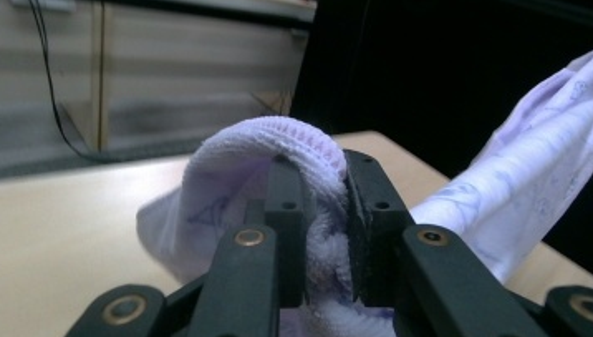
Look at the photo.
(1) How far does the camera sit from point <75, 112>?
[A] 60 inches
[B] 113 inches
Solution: A
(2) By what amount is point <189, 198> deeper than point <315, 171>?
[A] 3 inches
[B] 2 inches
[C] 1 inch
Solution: B
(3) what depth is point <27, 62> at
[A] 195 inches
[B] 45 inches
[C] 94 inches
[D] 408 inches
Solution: B
